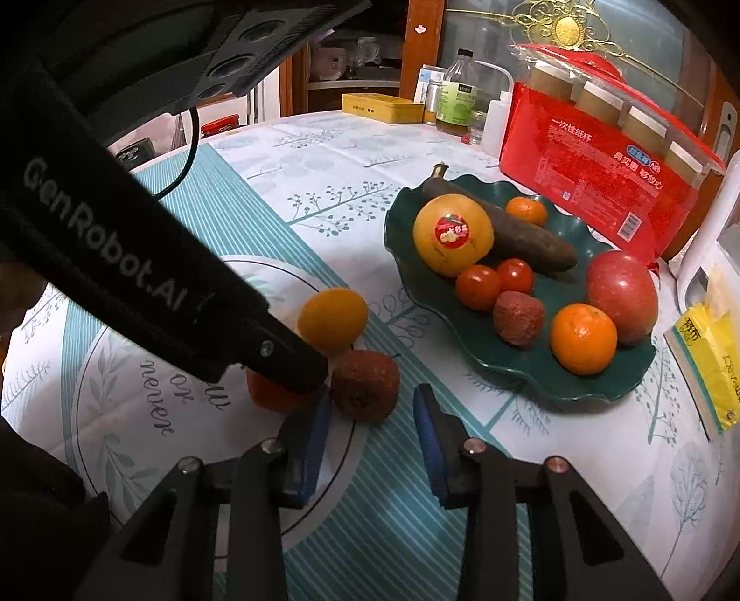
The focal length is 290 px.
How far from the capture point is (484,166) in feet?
1.242

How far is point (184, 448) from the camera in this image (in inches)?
4.12

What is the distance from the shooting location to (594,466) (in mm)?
104

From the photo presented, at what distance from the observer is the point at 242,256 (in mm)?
199

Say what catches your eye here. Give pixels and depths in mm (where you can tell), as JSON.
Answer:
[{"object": "plate", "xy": [595, 386], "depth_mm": 118}, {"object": "tomato", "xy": [273, 395], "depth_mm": 109}, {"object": "yellow box", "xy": [383, 106], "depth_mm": 500}, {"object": "yellow tissue pack", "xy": [712, 360]}, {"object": "lychee", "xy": [365, 386], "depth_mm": 112}]

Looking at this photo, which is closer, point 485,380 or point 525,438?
point 525,438

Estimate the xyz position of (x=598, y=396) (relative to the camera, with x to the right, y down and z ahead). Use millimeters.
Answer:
(117, 47, 105)

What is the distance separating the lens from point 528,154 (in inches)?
12.20

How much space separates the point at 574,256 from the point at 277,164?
0.343 metres

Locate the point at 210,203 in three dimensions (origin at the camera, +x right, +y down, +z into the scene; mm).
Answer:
(-169, -106, 257)

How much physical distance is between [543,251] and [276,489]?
21.2cm

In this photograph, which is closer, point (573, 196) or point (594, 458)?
point (594, 458)

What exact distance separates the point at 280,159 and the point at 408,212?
231 mm

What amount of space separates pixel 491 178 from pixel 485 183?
0.100 m

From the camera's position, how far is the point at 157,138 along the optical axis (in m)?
1.112

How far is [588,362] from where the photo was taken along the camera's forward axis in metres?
0.121

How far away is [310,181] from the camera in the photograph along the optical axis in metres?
0.288

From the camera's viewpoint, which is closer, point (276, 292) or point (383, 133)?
point (276, 292)
